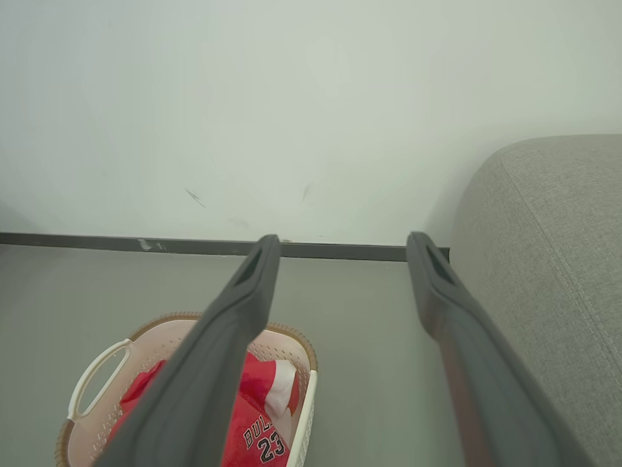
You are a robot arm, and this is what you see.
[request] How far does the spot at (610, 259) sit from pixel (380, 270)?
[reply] 48.5 centimeters
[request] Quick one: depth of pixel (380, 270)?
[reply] 70.5 centimeters
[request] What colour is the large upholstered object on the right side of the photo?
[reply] Grey
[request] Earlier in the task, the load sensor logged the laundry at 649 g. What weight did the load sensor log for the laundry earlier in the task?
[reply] 649 g
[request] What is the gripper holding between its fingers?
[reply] Nothing
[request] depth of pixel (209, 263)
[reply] 78.7 centimeters
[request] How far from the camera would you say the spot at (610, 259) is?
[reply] 23.0 centimeters
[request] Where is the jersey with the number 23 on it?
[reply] The jersey is in the basket.
